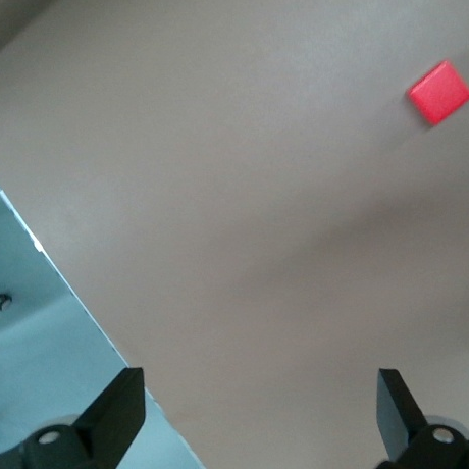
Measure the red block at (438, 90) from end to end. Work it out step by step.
Actual size ≈ 5.1 cm
Edges: (425, 74), (454, 111)
Size in pixels = √((454 - 425)² + (111 - 74)²) = 47 px
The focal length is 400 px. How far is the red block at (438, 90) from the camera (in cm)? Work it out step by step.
Distance from the camera = focal length × actual size / size in pixels = 400 × 5.1 / 47 = 43.4 cm
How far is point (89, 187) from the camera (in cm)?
57.7
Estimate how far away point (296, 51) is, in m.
0.479
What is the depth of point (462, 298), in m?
0.543
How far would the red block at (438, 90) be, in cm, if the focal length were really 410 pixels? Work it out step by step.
Distance from the camera = focal length × actual size / size in pixels = 410 × 5.1 / 47 = 44.5 cm
